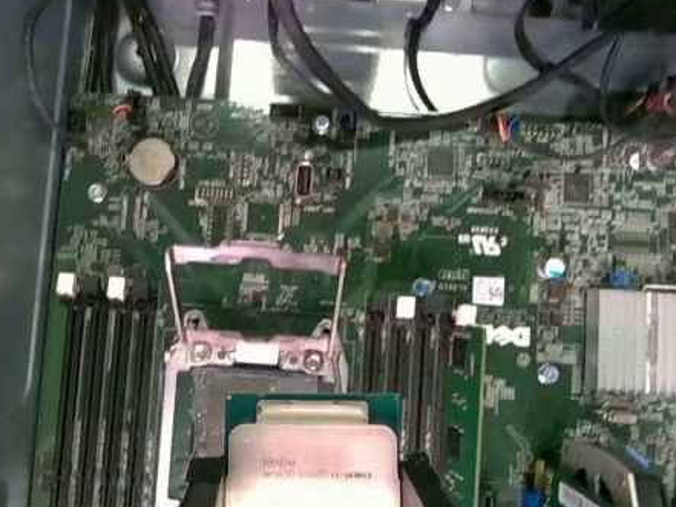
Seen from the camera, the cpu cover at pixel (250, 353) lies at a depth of 0.246m.
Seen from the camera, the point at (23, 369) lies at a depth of 0.235m.
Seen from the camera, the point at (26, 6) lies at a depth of 0.213m.
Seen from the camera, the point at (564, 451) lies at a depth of 0.237m.
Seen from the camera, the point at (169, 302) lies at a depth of 0.253m.
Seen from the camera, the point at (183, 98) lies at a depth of 0.259m.
